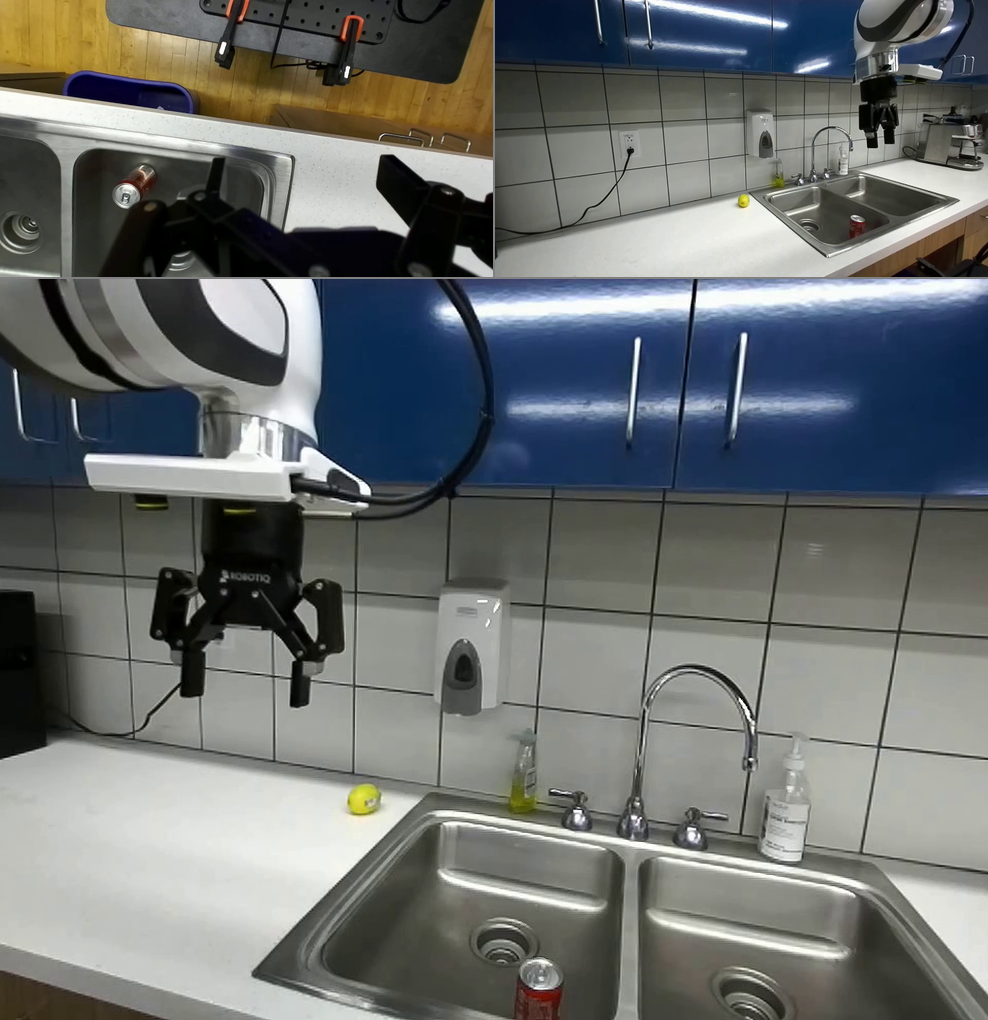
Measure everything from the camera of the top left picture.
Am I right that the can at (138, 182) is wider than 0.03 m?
yep

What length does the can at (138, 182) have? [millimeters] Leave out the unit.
108

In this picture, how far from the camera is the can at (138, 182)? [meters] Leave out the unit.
0.569

